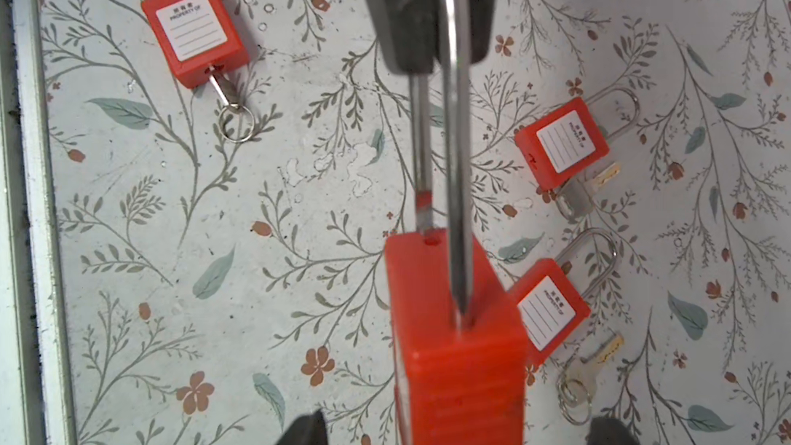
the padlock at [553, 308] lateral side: Right.
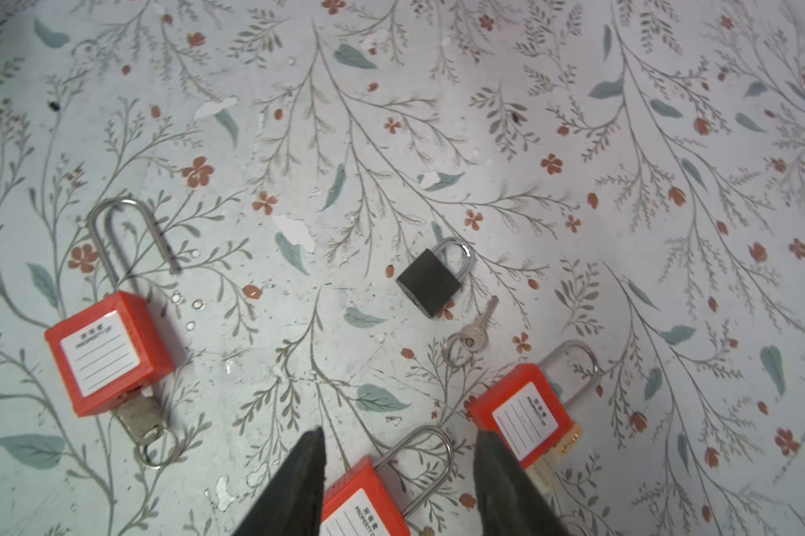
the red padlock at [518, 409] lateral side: Right.
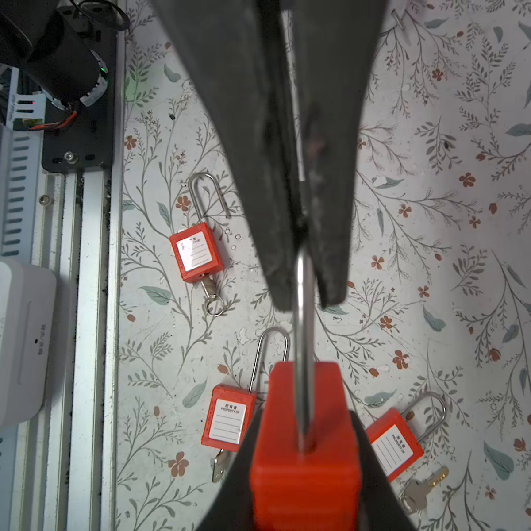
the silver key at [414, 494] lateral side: Right.
